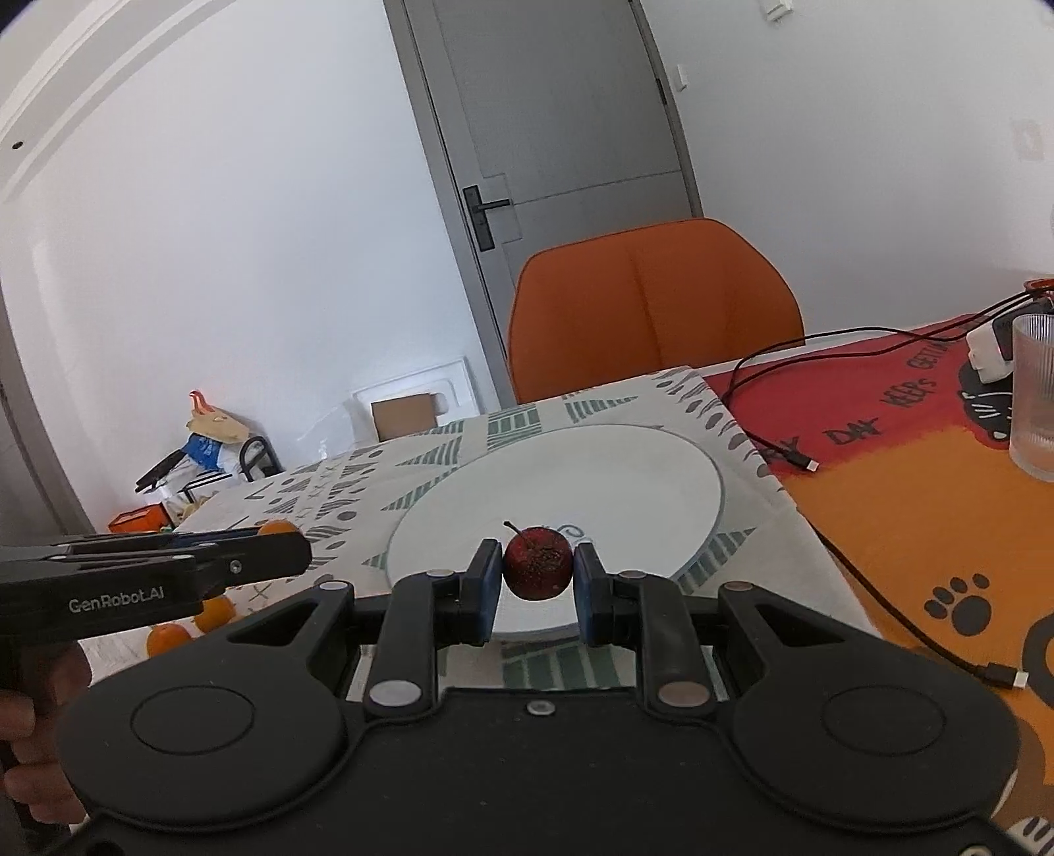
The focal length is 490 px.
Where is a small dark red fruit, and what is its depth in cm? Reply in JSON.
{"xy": [538, 561], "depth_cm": 12.5}
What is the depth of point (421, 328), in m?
1.695
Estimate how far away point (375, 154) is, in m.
1.442
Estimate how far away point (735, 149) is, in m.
1.130
